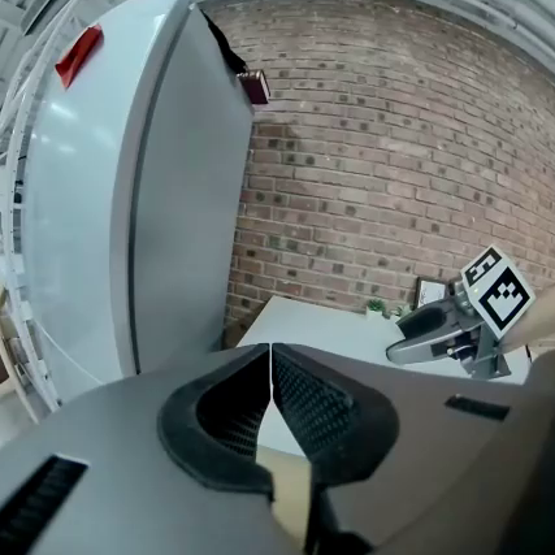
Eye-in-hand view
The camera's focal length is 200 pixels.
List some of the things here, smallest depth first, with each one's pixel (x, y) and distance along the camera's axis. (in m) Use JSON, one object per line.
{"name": "picture frame", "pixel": [428, 289], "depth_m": 0.668}
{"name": "small green potted plant", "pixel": [376, 307], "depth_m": 0.684}

